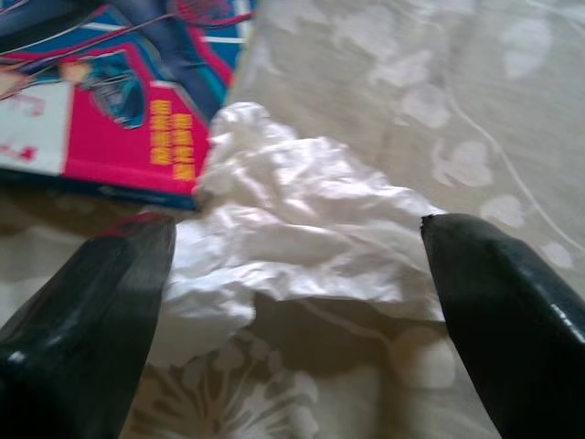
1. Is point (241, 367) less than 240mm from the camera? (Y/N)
Y
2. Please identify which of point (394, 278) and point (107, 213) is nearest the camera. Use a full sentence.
Of point (394, 278) and point (107, 213), the shallower in depth is point (394, 278).
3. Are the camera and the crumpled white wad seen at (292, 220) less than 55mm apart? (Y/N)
N
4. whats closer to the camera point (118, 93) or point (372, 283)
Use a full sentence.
Measured from the camera, the closer of point (118, 93) and point (372, 283) is point (372, 283).
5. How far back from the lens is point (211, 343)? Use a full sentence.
Point (211, 343) is at a depth of 115mm.
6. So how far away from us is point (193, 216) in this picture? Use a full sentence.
By my estimate, point (193, 216) is 128mm from the camera.
